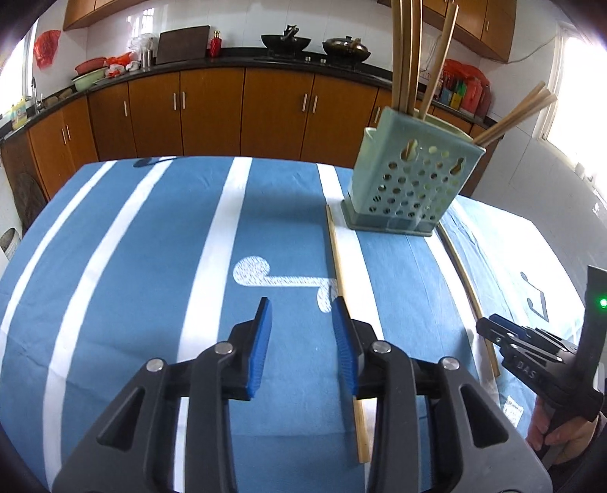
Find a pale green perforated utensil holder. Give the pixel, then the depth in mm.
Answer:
[411,178], 216 mm

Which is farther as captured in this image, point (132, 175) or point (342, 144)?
point (342, 144)

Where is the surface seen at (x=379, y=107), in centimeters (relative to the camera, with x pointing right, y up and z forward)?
(45.7, 83.6, 115.6)

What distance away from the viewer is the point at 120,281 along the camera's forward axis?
0.542 ft

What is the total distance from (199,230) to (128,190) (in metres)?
0.15

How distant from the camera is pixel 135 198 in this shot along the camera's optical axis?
0.796ft

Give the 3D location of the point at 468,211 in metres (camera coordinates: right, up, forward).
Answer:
(0.332, 0.072, 0.377)

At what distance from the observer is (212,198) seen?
26.4 centimetres

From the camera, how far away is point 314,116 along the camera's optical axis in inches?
47.05

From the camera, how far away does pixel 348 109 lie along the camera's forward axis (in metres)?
1.17

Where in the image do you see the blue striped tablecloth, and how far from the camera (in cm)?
[144, 242], 20.0 cm

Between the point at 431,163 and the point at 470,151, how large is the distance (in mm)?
52

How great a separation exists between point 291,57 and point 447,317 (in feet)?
5.11

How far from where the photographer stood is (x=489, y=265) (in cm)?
27.1

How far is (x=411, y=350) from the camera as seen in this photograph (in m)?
0.17

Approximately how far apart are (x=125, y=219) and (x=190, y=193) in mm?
91

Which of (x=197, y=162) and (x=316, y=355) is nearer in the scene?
(x=316, y=355)

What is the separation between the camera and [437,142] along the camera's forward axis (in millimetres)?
180

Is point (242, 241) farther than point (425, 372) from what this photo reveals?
Yes
